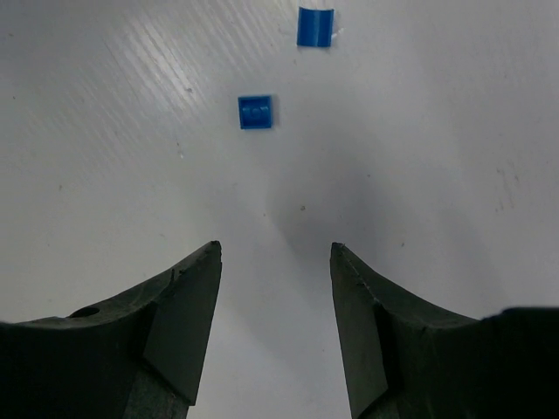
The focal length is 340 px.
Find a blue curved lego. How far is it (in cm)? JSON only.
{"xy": [315, 22], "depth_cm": 15.6}
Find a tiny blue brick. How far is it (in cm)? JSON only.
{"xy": [255, 108], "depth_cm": 17.1}
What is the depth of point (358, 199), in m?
0.20
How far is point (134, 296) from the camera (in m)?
0.09
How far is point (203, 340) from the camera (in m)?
0.12
